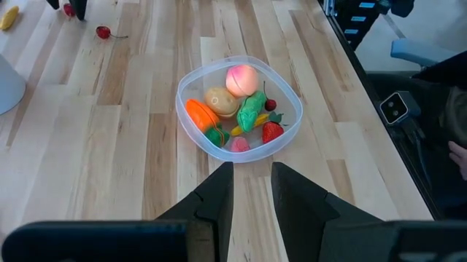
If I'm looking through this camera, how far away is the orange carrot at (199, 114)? That's 33.7 cm.
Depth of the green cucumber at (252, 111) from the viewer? Approximately 34.4 cm.
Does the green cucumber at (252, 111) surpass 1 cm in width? yes
